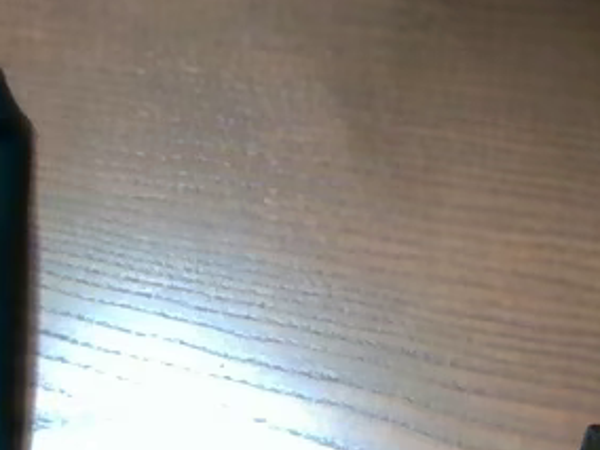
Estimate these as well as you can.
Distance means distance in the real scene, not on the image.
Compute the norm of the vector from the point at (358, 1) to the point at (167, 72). 7.1 centimetres
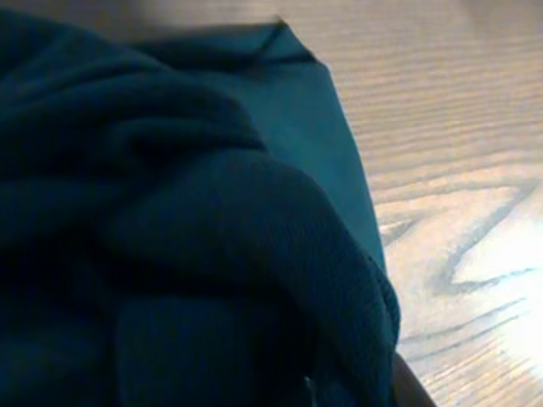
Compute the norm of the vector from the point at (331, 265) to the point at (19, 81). 14.3 centimetres
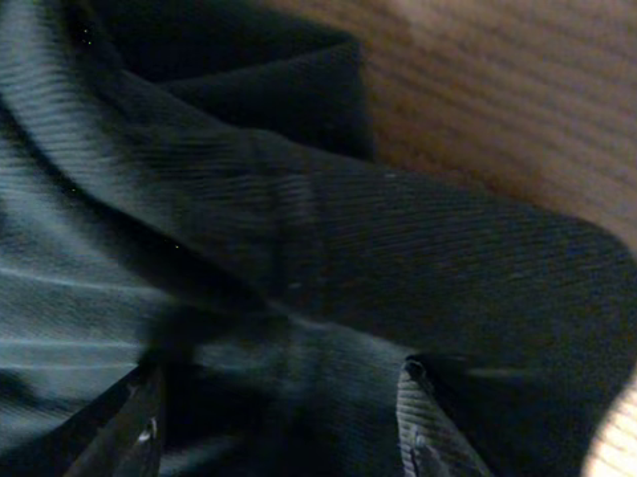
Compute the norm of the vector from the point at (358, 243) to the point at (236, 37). 4.8 centimetres
